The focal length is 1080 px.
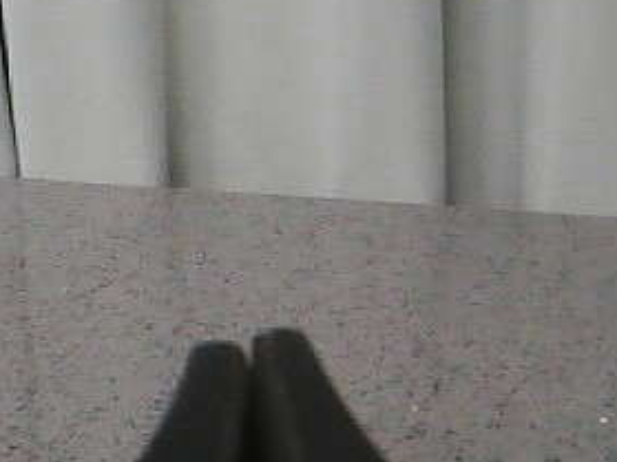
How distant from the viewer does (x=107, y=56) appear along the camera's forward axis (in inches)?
24.71

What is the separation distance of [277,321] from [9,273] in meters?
0.147

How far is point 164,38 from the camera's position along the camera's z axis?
63.4cm

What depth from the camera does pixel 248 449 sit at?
0.094 m

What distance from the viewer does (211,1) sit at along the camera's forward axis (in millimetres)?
628

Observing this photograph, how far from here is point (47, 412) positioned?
1.463ft

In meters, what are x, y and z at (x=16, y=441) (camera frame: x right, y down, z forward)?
(-0.114, 0.082, 0.429)

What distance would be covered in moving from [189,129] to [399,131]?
13.1 cm

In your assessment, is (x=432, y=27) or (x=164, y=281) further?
(x=432, y=27)

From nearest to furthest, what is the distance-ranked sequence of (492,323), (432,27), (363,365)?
(363,365) < (492,323) < (432,27)

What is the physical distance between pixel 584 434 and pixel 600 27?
9.59 inches

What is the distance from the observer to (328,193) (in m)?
0.650

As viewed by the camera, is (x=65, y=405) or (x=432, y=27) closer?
(x=65, y=405)

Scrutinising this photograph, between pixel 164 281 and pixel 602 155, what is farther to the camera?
pixel 602 155

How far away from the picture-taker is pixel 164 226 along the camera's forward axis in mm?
607

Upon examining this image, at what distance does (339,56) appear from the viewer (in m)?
0.612

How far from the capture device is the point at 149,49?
62.8 cm

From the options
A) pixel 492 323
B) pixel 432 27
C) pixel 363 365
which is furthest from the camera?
pixel 432 27

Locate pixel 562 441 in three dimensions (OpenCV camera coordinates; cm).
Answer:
(9.7, 8.0, 43.5)

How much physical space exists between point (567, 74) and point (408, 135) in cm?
9.4

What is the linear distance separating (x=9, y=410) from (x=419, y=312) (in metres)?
0.193

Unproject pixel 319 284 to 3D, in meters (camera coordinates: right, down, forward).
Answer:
(0.005, 0.026, 0.547)

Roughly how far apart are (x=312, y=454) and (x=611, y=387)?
0.401 meters
